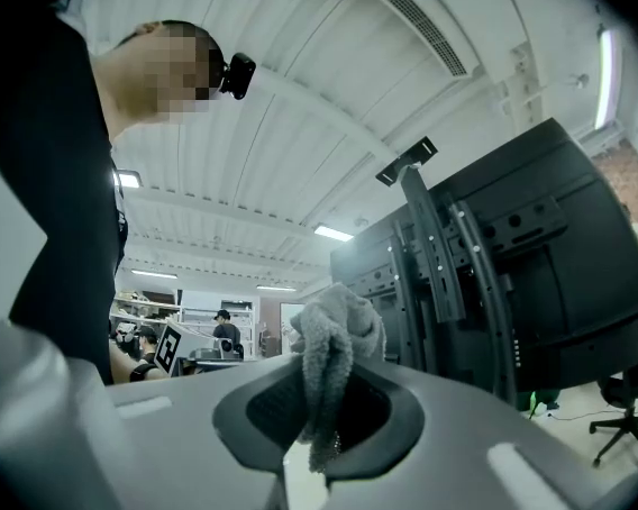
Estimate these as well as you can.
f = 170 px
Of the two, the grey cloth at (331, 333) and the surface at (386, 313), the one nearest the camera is the grey cloth at (331, 333).
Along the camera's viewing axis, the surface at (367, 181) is 2.02 m out.
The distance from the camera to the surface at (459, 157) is 1.53 m.
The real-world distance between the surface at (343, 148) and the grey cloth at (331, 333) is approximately 1.93 m.
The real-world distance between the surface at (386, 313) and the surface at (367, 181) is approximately 1.87 m.
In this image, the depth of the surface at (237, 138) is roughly 1.42 m.
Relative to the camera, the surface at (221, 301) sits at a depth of 4.51 m.
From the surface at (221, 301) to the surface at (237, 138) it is 4.48 m.
